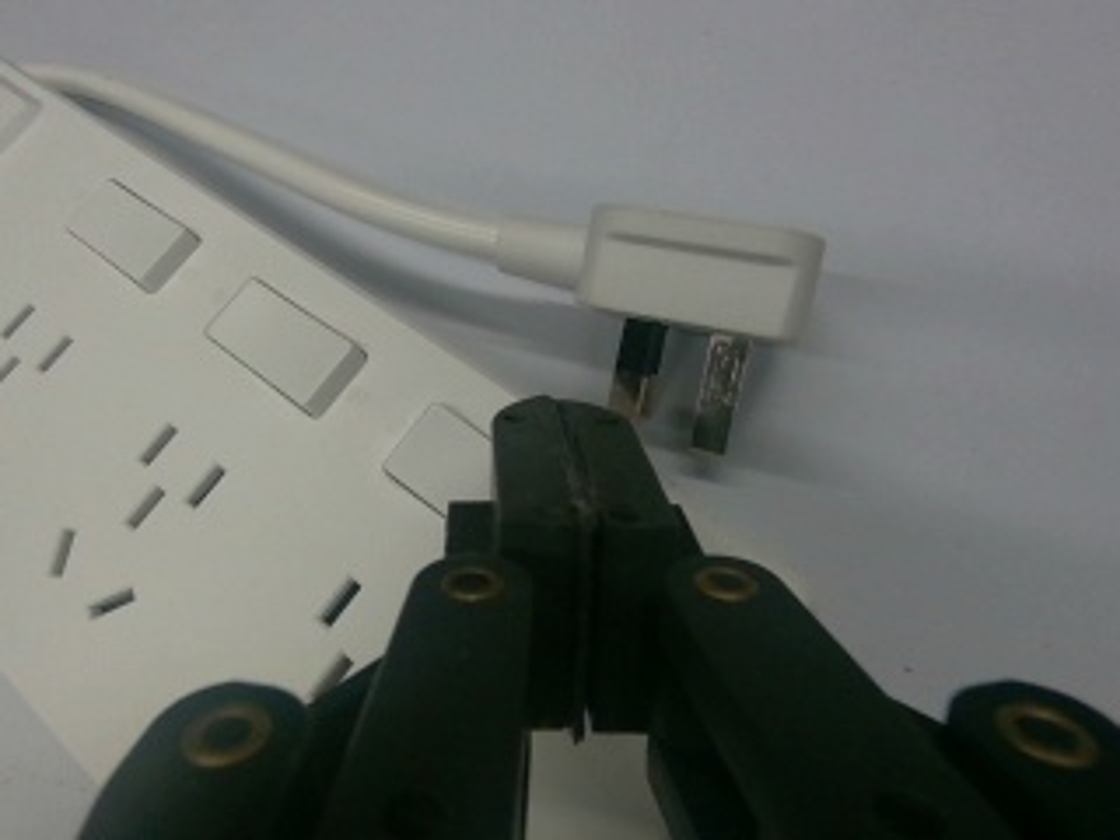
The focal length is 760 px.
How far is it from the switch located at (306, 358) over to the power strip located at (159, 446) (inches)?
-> 1.2 in
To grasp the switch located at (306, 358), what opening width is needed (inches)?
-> 0.5 in
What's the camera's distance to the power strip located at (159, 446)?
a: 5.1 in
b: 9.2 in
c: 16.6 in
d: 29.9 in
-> a
